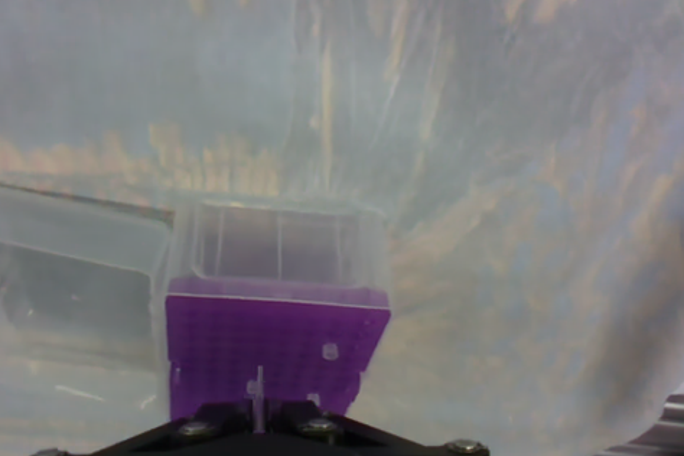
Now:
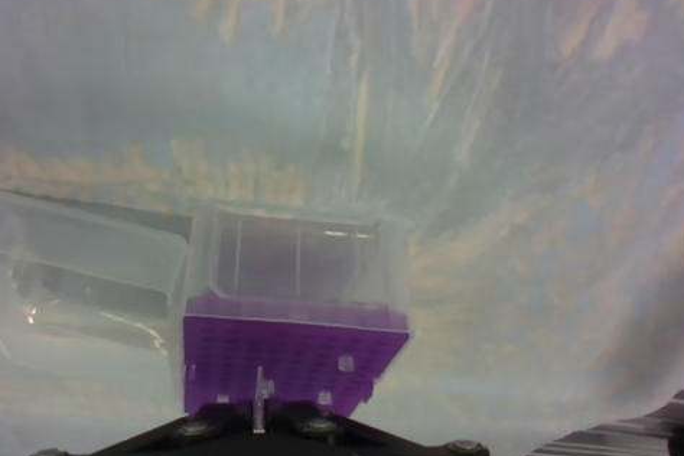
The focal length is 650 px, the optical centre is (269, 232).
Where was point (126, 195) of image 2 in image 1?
[106, 188]
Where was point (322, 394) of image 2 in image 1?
[311, 396]
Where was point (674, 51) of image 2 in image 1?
[611, 14]
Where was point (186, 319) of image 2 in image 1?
[169, 300]
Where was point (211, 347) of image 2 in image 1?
[190, 336]
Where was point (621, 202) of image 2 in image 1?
[583, 183]
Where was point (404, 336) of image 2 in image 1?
[386, 315]
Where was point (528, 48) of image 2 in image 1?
[476, 14]
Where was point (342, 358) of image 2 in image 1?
[326, 346]
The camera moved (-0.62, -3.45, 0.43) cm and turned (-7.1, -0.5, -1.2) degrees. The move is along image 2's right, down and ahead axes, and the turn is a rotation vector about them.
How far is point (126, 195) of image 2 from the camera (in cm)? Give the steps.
Match in image 1: (106, 188)
Lens distortion: small
Corrected for the turn = (106, 188) rotated by (7.1, 0.5, 1.2) degrees = (111, 103)
Parallax in y = 103 − 195 = -92 px
Pixels from centre = 103 − 232 = -129 px
Depth = (focal length × move down − pixels from centre × move ahead) / parallax = (650 × (-3.45) − (-129) × 0.43) / (-92) = (-2242.5 − (-55.47)) / (-92) = -2187.03 / (-92) = 23.8 cm
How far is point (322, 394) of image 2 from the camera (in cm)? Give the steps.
Match in image 1: (311, 396)
Lens distortion: small
Corrected for the turn = (311, 396) rotated by (7.1, 0.5, 1.2) degrees = (313, 313)
Parallax in y = 313 − 394 = -81 px
Pixels from centre = 313 − 232 = 81 px
Depth = (focal length × move down − pixels from centre × move ahead) / parallax = (650 × (-3.45) − 81 × 0.43) / (-81) = (-2242.5 − 34.83) / (-81) = -2277.33 / (-81) = 28.1 cm
